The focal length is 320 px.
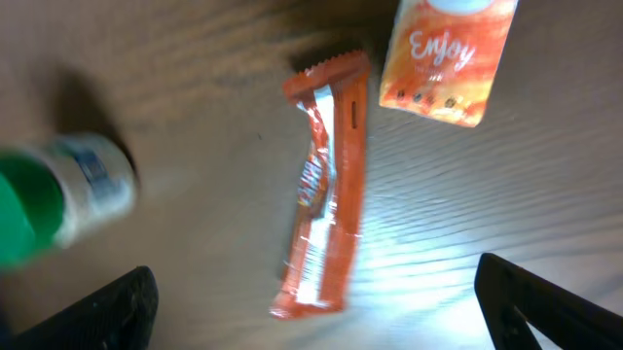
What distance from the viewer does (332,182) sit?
185 mm

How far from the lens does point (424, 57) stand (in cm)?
15.4

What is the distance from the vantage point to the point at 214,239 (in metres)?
0.24

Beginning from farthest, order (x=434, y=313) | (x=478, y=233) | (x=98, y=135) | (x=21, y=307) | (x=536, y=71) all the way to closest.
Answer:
(x=21, y=307) → (x=98, y=135) → (x=434, y=313) → (x=478, y=233) → (x=536, y=71)

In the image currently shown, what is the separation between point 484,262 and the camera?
0.09 m

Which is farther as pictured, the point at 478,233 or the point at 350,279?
the point at 350,279

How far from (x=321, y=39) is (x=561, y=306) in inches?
6.80

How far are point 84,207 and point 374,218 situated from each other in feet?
0.60

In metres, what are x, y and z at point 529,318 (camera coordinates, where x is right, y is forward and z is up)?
(0.051, 0.073, -0.034)

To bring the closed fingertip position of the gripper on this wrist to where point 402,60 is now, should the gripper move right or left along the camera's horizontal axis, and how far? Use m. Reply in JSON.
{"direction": "right", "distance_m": 0.047}

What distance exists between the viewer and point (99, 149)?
22.2cm

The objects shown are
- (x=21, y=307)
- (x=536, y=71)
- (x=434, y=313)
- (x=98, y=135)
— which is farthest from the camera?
(x=21, y=307)

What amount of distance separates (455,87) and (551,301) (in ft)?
0.38

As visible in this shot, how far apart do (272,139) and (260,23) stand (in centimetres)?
7.3

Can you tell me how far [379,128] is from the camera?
197 mm

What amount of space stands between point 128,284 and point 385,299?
0.19 m

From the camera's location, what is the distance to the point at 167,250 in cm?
25.8

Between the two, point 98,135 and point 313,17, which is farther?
point 98,135

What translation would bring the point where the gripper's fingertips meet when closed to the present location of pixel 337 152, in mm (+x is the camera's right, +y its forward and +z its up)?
(16, 83, 47)

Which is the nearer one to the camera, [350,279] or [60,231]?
[60,231]

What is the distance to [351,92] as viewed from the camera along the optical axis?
6.72 inches

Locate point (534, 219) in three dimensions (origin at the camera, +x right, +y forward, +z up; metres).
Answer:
(0.137, 0.190, -0.028)

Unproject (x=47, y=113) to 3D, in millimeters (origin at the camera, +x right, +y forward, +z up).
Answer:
(-208, 249, 48)

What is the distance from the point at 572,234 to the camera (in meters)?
0.19

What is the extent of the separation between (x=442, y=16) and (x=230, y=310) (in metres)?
0.25

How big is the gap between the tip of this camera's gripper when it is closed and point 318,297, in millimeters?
126

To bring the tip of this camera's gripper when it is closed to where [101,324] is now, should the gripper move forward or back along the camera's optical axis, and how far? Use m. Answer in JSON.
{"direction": "back", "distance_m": 0.024}
